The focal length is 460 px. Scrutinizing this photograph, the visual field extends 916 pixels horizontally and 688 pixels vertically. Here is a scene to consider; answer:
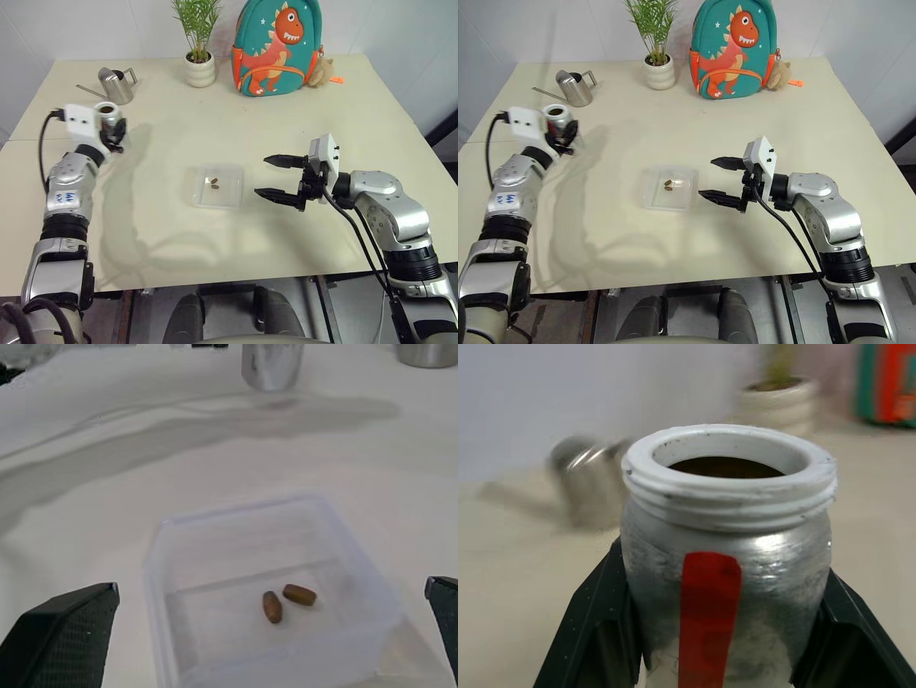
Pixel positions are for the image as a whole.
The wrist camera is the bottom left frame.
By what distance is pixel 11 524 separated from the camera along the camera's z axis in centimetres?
34.7

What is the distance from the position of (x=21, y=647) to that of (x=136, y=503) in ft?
0.955

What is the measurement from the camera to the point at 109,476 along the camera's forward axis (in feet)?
1.286

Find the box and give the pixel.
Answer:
(224, 526)

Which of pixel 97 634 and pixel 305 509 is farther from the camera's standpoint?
pixel 305 509

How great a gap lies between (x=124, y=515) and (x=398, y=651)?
21.5 centimetres

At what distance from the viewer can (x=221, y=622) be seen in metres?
0.257

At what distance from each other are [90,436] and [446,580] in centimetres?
40.6

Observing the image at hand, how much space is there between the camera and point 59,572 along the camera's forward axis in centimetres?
30.1

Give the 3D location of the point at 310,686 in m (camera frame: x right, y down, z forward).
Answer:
(0.039, 0.082, 0.212)

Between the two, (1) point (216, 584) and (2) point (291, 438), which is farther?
(2) point (291, 438)

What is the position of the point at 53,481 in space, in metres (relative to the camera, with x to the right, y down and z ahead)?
(-0.147, -0.028, 0.391)

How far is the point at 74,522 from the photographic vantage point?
0.344 meters

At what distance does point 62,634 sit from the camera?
7.3 cm

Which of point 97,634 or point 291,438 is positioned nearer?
point 97,634

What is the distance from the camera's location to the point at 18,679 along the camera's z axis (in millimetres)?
62

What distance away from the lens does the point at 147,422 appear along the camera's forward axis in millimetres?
466

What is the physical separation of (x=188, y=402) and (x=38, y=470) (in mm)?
174
